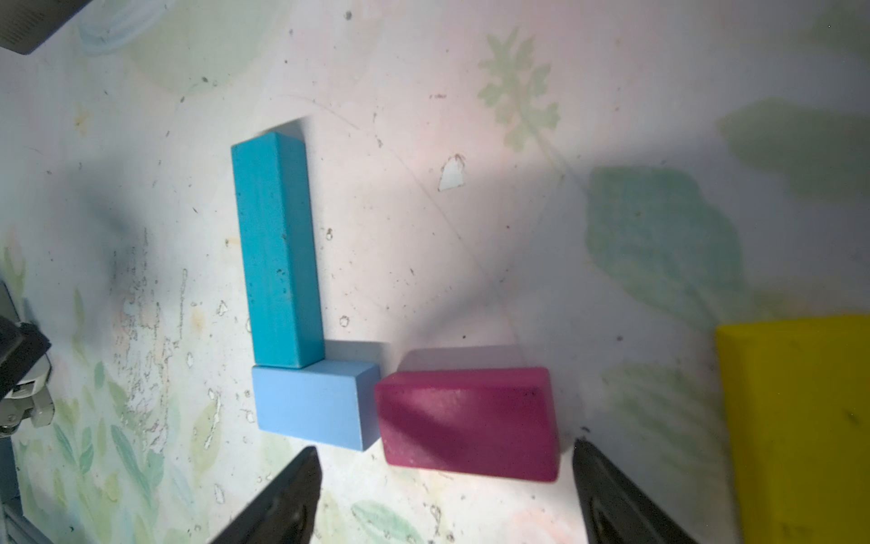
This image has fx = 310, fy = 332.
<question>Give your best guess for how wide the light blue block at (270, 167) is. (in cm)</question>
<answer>3.2 centimetres</answer>
